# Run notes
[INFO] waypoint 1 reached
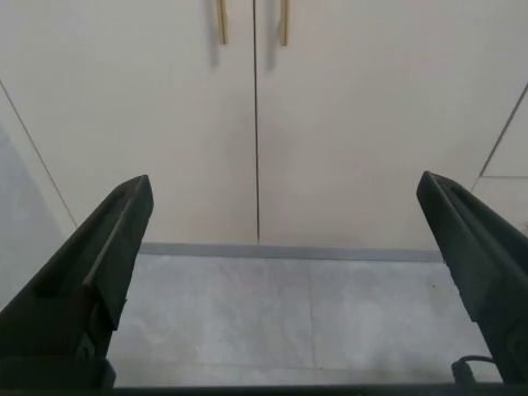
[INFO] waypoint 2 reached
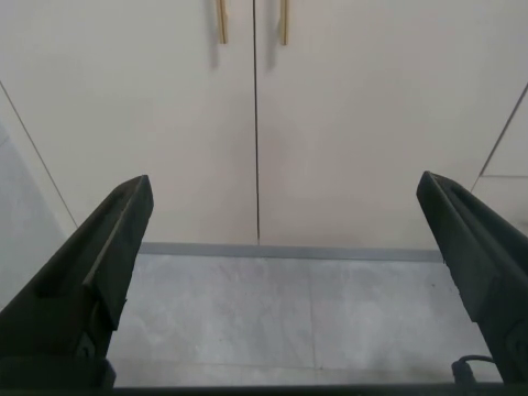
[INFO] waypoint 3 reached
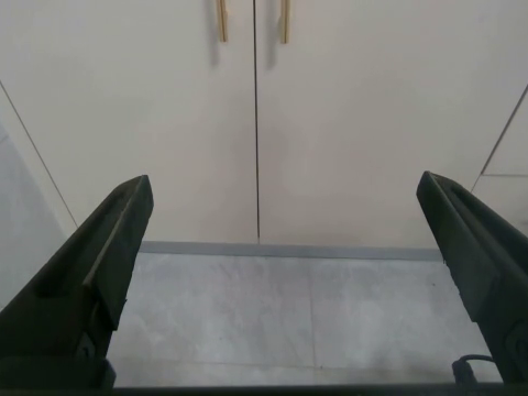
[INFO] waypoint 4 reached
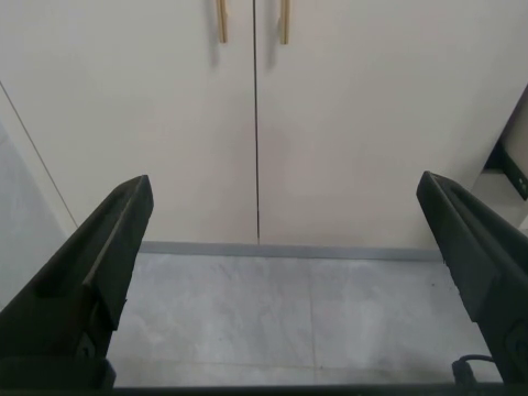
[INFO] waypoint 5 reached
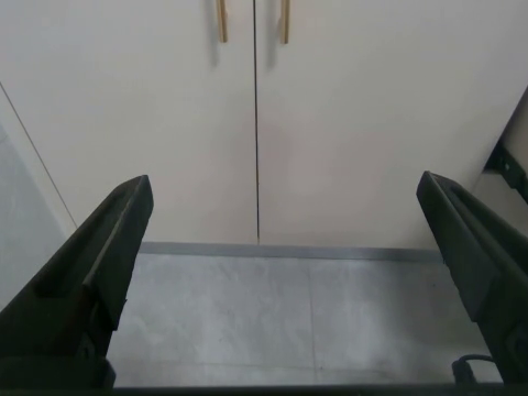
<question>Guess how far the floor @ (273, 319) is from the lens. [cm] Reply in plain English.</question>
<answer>The range from the camera to the floor @ (273, 319) is 75.7 cm.</answer>
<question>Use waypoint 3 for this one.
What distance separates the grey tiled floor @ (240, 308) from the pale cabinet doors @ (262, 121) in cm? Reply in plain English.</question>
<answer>The straight-line distance between the grey tiled floor @ (240, 308) and the pale cabinet doors @ (262, 121) is 42.9 cm.</answer>
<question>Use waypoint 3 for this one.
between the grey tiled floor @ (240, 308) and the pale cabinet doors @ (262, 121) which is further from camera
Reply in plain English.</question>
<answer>Looking at the grey tiled floor @ (240, 308) and the pale cabinet doors @ (262, 121), the one further back is the grey tiled floor.</answer>
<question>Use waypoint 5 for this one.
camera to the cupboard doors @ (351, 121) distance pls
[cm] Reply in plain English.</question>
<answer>The picture puts the cupboard doors @ (351, 121) at a depth of 52.9 cm.</answer>
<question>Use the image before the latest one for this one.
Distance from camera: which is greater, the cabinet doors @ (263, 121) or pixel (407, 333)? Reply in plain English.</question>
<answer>Comparing the cabinet doors @ (263, 121) with pixel (407, 333), the object at greater depth is pixel (407, 333).</answer>
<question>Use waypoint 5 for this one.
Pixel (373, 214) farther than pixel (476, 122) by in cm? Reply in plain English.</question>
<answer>Taking pixel (476, 122) as the reference, pixel (373, 214) is farther away by 14.0 cm.</answer>
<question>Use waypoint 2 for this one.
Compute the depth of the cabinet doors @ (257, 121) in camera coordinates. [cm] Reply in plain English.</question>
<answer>In camera coordinates, the cabinet doors @ (257, 121) have a depth of 53.4 cm.</answer>
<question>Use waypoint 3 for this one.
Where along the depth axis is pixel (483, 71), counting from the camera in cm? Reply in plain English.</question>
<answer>The distance from the camera to pixel (483, 71) comes out to 47.4 cm.</answer>
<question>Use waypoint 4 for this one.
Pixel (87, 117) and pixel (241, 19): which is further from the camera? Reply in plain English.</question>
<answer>Comparing pixel (87, 117) with pixel (241, 19), the object at greater depth is pixel (87, 117).</answer>
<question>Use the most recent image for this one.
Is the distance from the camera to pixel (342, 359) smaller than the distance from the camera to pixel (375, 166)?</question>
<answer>no</answer>
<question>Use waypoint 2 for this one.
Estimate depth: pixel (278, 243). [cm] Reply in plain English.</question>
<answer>The z-distance from the camera to pixel (278, 243) is 73.8 cm.</answer>
